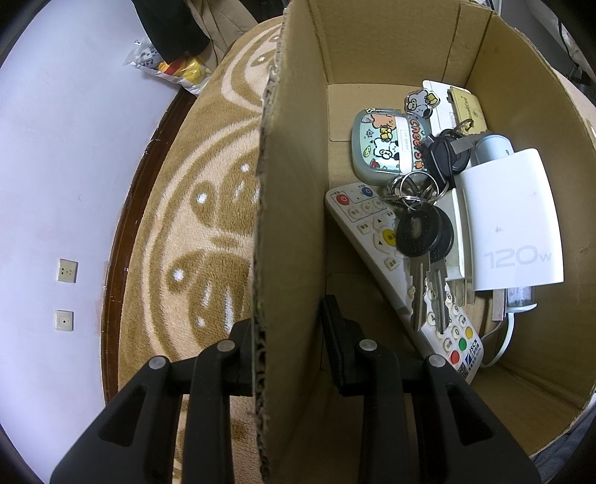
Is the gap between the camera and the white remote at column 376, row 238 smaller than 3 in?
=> nope
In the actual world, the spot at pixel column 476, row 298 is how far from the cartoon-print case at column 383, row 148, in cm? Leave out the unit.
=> 11.6
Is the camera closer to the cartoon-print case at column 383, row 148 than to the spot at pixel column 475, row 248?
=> nope
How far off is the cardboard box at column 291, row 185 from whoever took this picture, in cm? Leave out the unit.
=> 7.3
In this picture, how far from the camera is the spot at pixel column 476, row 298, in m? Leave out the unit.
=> 0.114
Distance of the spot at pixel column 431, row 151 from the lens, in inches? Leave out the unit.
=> 4.4
